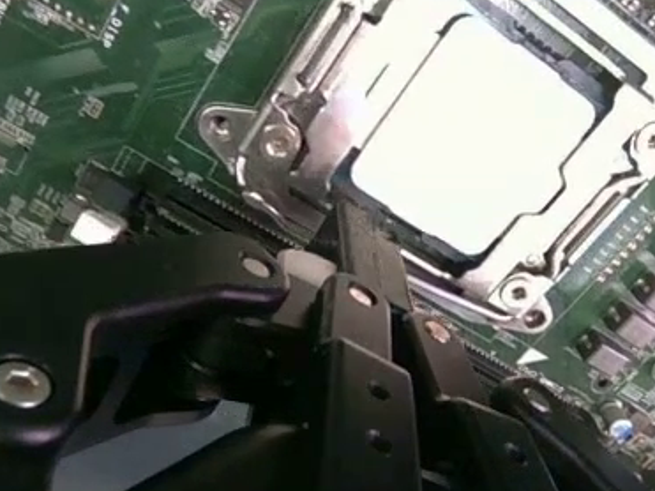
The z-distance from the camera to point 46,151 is 15.8 centimetres.
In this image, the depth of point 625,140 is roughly 15.8 centimetres.
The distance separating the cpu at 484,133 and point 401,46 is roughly 2.6 centimetres.
